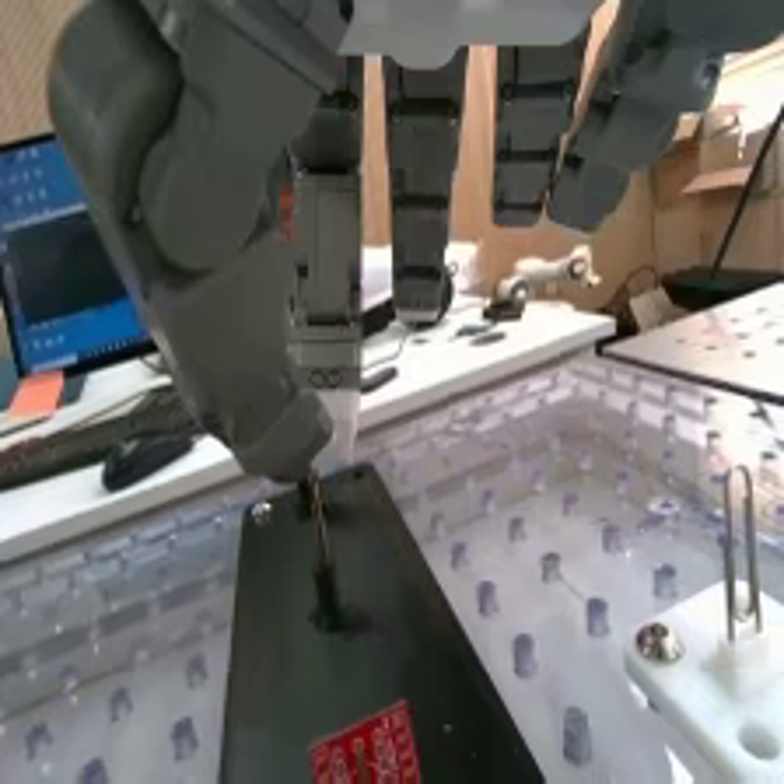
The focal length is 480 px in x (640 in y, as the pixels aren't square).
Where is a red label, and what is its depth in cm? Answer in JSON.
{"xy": [369, 750], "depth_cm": 8.9}
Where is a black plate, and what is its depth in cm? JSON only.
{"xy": [351, 649], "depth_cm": 14.0}
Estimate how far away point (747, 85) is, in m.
2.587
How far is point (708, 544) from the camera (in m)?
0.155
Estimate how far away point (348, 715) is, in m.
0.120
